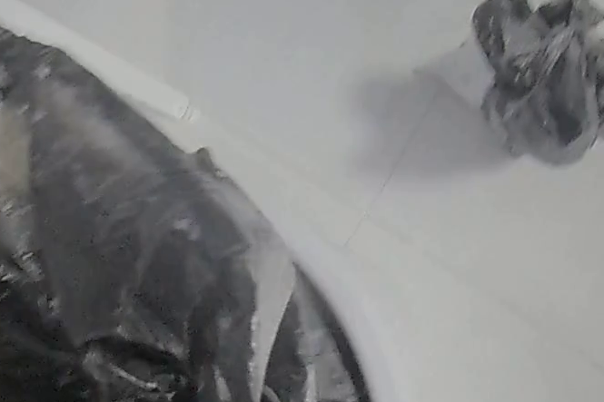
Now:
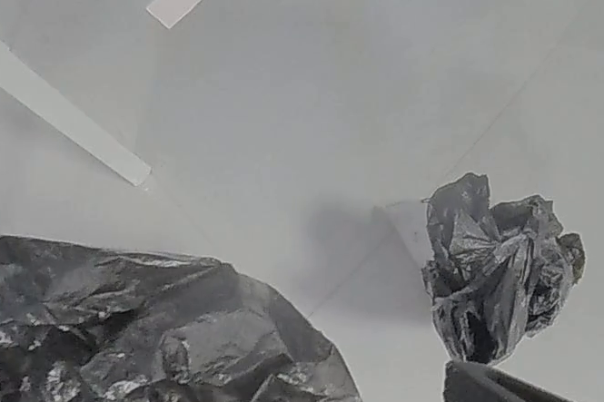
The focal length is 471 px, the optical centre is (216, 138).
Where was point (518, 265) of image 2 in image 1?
[574, 58]
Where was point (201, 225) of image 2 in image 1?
[252, 136]
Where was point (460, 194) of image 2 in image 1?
[500, 3]
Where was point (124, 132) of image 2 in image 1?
[153, 74]
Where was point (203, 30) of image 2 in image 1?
out of view
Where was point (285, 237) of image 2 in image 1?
[337, 122]
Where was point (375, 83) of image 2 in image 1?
out of view
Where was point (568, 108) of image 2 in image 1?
out of view
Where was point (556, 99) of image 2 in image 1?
out of view
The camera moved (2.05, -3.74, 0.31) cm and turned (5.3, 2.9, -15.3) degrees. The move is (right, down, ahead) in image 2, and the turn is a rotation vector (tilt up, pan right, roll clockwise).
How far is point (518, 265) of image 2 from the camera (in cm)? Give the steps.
In image 1: (574, 58)
Lens distortion: too large to triangulate
Depth by eye ≈ 20.5 cm
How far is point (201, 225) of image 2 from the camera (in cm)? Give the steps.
In image 1: (252, 136)
Lens distortion: small
With the camera's turn undone = (252, 136) rotated by (-5.3, -2.9, 15.3) degrees = (222, 186)
Parallax in y = 186 - 225 = -39 px
Pixels from centre = 186 - 138 = 48 px
Depth = (focal length · move down - pixels from centre · move ahead) / parallax = (471 · (-3.74) - 48 · 0.31) / (-39) = (-1761.54 - 14.88) / (-39) = -1776.42 / (-39) = 45.5 cm
